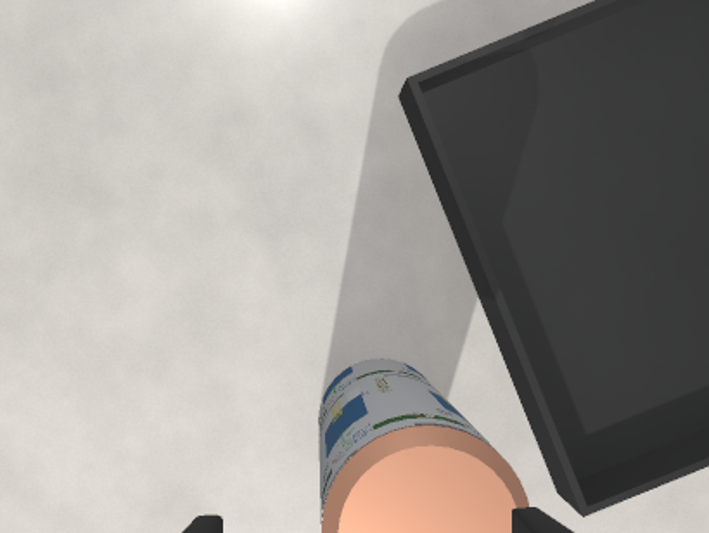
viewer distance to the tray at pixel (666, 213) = 307 mm
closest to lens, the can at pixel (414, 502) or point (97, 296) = the can at pixel (414, 502)
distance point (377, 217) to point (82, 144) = 131 mm
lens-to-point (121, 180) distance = 297 mm
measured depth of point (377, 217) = 303 mm
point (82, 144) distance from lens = 296 mm
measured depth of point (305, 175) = 302 mm
